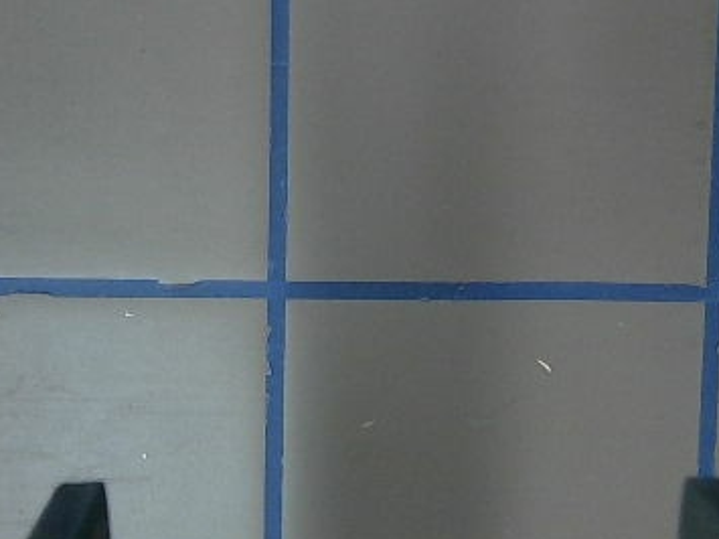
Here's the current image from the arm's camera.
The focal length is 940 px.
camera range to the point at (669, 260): 52.6 centimetres
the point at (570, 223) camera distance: 52.1 centimetres
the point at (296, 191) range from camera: 50.7 centimetres
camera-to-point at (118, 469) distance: 50.1 centimetres
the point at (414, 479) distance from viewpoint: 51.4 centimetres
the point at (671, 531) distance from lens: 52.6 centimetres
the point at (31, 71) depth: 49.3 centimetres
